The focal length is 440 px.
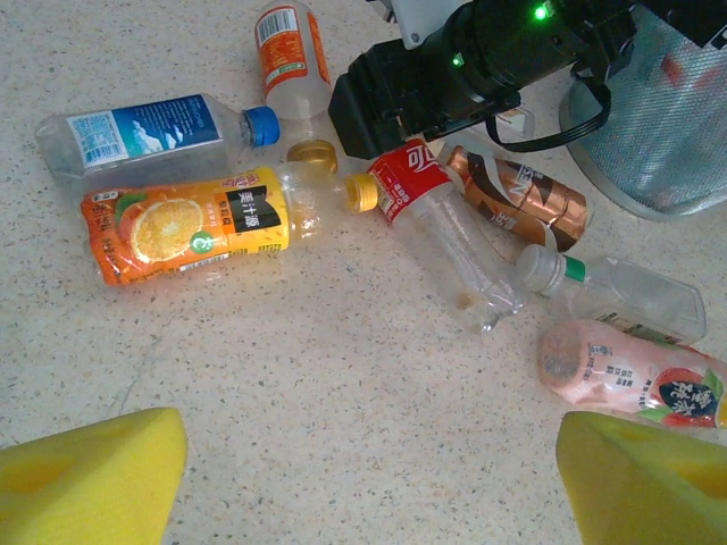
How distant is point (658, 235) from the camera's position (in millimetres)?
503

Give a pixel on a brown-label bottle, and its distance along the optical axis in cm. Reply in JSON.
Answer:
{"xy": [517, 196], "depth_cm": 38.8}

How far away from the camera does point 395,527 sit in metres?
0.300

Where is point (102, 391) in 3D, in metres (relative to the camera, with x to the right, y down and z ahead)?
(-0.167, 0.076, 0.280)

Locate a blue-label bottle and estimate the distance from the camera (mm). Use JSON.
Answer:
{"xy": [138, 135], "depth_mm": 296}

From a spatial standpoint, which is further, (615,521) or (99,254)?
(99,254)

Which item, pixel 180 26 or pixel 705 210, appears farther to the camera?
pixel 705 210

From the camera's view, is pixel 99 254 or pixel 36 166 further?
pixel 36 166

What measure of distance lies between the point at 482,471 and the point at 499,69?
279 millimetres

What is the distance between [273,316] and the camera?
1.092 feet

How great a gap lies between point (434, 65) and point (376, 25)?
277 mm

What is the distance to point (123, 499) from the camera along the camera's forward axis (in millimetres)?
73

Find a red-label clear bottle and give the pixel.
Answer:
[437,221]

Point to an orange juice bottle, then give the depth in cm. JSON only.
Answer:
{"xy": [187, 221], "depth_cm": 28.1}

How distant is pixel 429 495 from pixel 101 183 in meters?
0.313

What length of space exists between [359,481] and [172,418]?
24.7cm

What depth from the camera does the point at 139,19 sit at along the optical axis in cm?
40.1

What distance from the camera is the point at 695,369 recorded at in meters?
0.352

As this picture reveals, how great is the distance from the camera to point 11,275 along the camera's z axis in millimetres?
290

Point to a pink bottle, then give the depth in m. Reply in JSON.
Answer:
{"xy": [631, 376], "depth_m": 0.339}

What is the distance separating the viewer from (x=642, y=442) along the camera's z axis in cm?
7.3

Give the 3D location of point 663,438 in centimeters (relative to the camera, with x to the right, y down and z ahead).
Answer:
(5.1, 2.8, 7.4)
